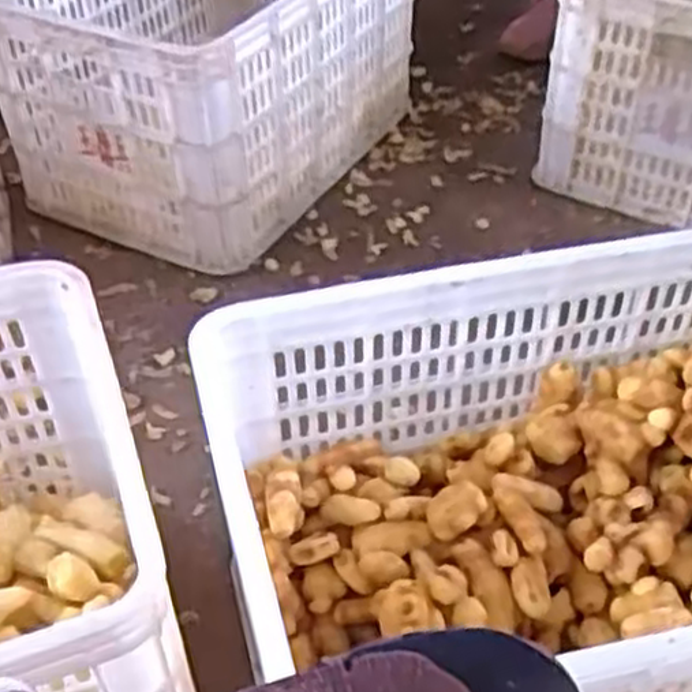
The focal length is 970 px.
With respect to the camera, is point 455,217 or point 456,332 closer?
point 456,332

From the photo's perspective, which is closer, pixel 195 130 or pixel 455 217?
pixel 195 130

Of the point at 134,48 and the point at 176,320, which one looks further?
the point at 176,320

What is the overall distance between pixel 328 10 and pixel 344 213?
0.820ft

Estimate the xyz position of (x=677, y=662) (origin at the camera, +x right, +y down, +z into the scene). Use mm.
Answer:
(191, 181, 534)

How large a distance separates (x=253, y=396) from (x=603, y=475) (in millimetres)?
304

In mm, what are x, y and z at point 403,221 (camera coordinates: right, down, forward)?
(77, -161, 1316)

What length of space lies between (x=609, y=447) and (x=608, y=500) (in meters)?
0.045

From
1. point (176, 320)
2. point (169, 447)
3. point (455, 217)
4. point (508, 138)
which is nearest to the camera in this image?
point (169, 447)

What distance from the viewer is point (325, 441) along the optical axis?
33.17 inches

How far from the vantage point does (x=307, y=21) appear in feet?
3.880

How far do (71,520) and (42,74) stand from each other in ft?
1.894

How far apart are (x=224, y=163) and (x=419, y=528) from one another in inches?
20.22

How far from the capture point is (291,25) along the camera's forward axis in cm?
115.2

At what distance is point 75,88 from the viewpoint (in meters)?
1.196

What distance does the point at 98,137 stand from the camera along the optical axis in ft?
3.841

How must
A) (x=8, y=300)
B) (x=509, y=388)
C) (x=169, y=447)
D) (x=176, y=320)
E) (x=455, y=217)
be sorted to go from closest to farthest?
(x=8, y=300), (x=509, y=388), (x=169, y=447), (x=176, y=320), (x=455, y=217)

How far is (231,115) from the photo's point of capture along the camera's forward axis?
1.115 m

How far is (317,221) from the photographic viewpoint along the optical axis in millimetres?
1309

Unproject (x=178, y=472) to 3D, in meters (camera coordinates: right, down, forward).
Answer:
(-0.170, 0.130, 0.986)

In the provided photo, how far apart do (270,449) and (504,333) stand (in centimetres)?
22.2

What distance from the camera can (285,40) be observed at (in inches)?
45.45

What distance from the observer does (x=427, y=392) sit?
0.842m
